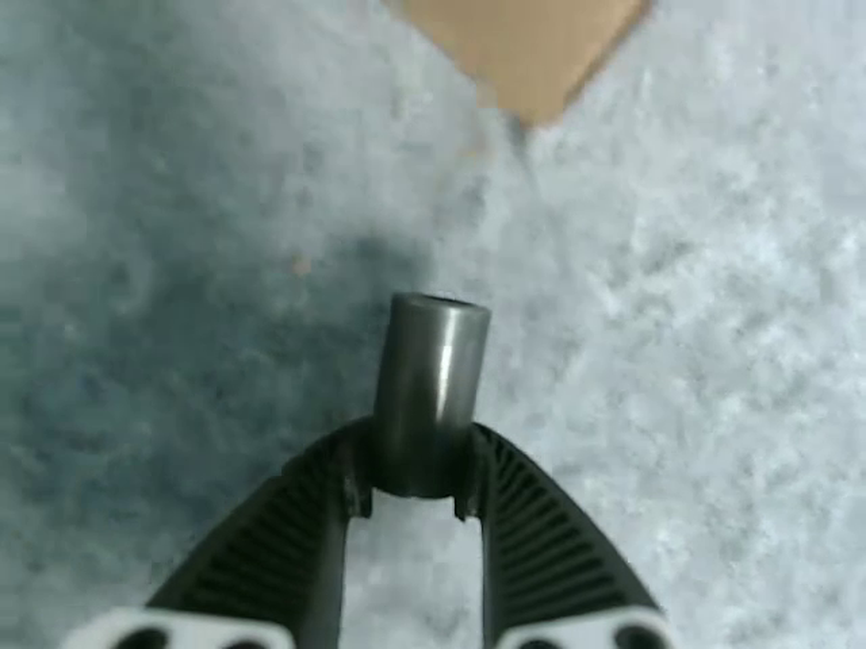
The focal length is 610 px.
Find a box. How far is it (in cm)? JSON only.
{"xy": [521, 56], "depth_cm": 13.4}
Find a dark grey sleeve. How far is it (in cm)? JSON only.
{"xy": [429, 392], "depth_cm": 11.1}
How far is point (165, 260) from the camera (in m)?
0.130
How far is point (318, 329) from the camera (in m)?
0.136
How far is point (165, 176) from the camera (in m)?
0.133
